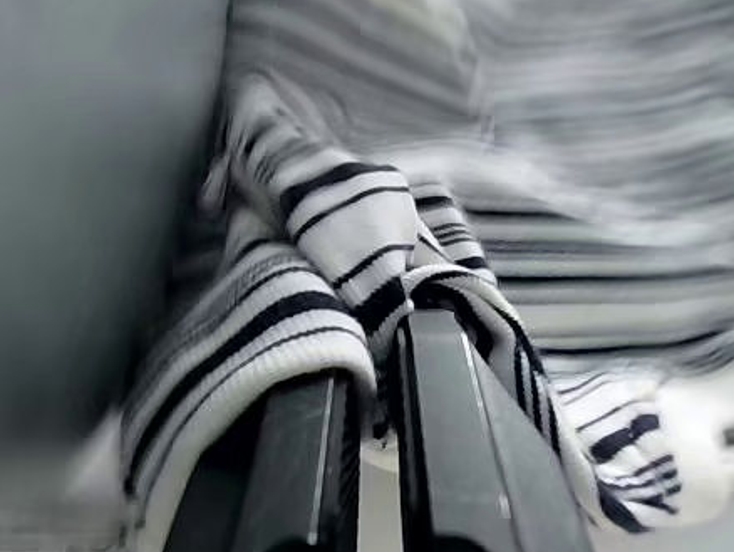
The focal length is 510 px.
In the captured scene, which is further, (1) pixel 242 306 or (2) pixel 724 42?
(2) pixel 724 42

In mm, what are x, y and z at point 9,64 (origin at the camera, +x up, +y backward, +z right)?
(36, -90, -61)

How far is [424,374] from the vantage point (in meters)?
0.070

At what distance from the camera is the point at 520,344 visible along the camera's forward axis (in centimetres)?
11.0

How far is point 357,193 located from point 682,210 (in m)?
0.174

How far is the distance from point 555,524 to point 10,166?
0.100 m

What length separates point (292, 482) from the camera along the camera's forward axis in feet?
0.194

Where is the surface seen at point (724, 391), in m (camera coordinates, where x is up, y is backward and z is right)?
(-0.038, -0.163, 0.117)

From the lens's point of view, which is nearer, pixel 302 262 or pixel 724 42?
pixel 302 262

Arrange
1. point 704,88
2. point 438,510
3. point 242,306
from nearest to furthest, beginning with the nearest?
point 438,510
point 242,306
point 704,88

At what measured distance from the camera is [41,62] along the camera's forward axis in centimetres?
9.5

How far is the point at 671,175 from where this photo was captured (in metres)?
0.227

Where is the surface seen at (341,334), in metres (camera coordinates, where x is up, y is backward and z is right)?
(-0.009, -0.075, -0.004)

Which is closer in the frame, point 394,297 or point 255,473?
point 255,473

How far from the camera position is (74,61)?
0.101 meters

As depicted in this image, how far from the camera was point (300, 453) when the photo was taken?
0.061 m

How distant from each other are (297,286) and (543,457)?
4.7cm

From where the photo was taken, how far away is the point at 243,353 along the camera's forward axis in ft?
0.248

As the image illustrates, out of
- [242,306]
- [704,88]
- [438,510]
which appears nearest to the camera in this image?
[438,510]

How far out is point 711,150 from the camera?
0.232m

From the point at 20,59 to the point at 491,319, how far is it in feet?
0.330

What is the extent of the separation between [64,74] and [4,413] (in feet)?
0.212
